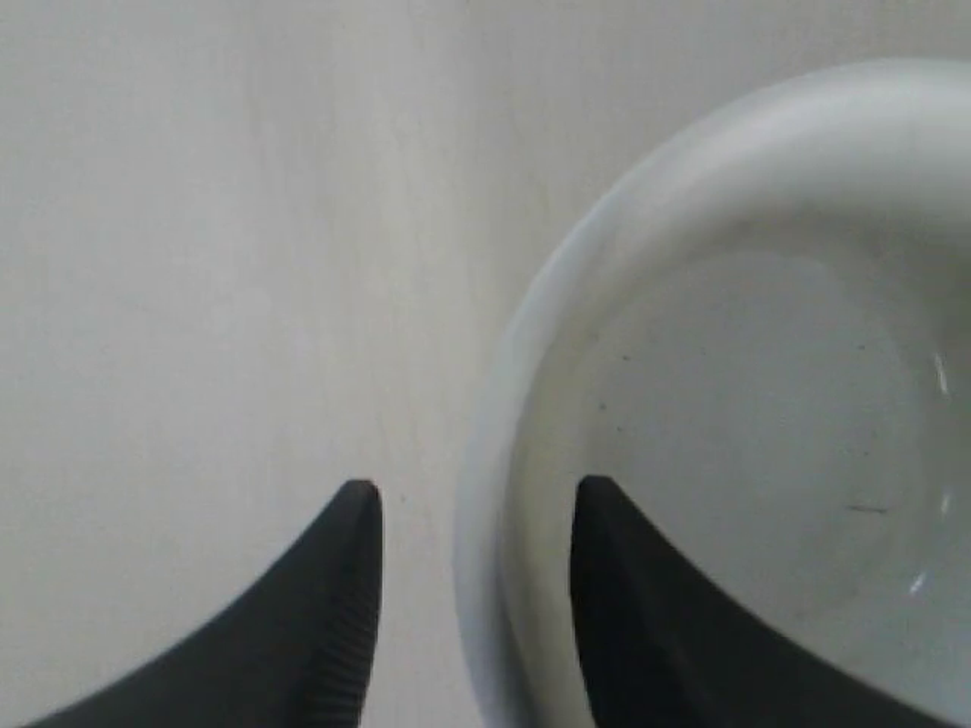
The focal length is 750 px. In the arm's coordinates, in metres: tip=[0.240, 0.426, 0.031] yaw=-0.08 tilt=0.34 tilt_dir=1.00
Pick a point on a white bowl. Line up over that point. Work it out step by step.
White bowl: at (730, 410)
Where the gripper would land: (454, 486)
Error right in the picture ≈ 0.056 m
Error up in the picture ≈ 0.015 m
Picture right, in the arm's axes = (cos(yaw), sin(yaw)) = (cos(-0.08), sin(-0.08)) = (0.997, -0.080)
Picture up, in the arm's axes = (-sin(yaw), cos(yaw)) = (0.080, 0.997)
Move = error right × picture right + error up × picture up = 0.056 × (0.997, -0.080) + 0.015 × (0.080, 0.997) = (0.057, 0.010) m
Target = tip + move = (0.240, 0.426) + (0.057, 0.010) = (0.297, 0.436) m
Distance to move = √(0.057² + 0.010²) = 0.058 m
Lined up already (within 0.02 m)? 0.058 ≥ 0.02, so no
